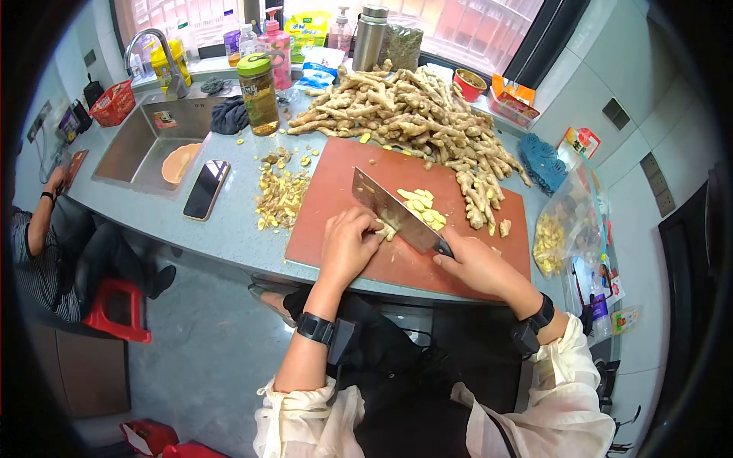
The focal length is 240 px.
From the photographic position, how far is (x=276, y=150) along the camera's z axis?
0.480 m

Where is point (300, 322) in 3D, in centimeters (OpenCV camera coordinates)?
(-9.9, 14.7, 31.5)

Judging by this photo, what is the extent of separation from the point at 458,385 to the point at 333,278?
361 mm

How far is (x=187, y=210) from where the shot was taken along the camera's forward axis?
389 mm

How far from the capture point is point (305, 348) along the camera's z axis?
0.961ft

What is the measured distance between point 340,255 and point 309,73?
1.816ft

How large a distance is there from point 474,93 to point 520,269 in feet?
1.789

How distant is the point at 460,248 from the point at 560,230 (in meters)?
0.446

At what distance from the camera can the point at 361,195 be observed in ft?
1.393

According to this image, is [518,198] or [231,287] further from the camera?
[231,287]

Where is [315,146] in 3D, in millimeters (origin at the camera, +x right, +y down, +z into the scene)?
(-121, -181, 515)

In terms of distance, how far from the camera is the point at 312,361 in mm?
290

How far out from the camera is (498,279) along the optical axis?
0.907 ft

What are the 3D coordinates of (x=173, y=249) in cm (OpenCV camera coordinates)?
(-111.7, 15.0, 99.8)

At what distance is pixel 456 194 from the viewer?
502 mm

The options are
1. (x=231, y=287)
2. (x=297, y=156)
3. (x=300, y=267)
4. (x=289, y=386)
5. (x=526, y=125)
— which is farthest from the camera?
(x=231, y=287)

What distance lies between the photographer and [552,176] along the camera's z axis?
0.653 meters

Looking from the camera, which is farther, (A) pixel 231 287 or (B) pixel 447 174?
(A) pixel 231 287

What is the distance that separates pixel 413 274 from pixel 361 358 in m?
0.241

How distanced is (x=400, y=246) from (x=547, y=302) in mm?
279

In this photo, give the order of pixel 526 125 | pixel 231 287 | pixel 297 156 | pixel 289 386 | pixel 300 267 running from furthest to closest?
pixel 231 287 > pixel 526 125 > pixel 297 156 > pixel 300 267 > pixel 289 386

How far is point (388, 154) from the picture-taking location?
52.1 centimetres

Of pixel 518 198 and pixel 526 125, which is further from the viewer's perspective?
pixel 526 125
